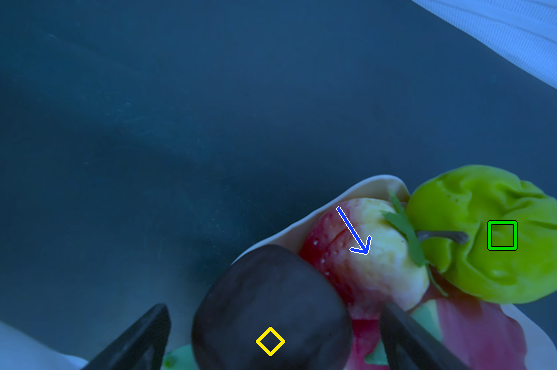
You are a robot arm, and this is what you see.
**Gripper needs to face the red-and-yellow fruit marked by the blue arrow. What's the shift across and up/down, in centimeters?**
4.2 cm right, 2.2 cm up

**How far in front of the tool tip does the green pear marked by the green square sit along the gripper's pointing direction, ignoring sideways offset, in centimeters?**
1.6 cm

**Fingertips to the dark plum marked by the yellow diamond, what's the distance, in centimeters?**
2.2 cm

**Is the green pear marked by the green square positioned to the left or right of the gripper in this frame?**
right

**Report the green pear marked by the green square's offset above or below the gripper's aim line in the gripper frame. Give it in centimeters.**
2.7 cm up

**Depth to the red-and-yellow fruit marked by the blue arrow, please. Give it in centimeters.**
9.6 cm

